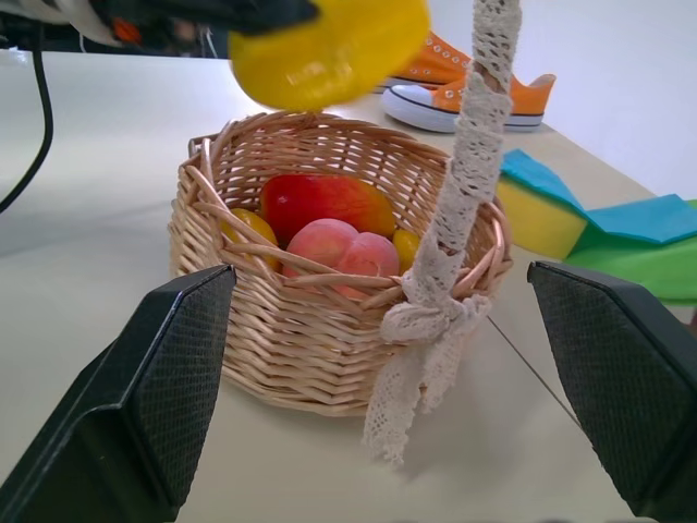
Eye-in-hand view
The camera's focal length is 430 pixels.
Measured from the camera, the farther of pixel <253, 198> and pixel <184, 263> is pixel <253, 198>.
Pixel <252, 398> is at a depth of 236 mm.
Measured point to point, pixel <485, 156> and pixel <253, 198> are 208 mm apart.
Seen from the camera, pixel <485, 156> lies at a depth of 146 mm.
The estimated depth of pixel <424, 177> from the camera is 325 mm.
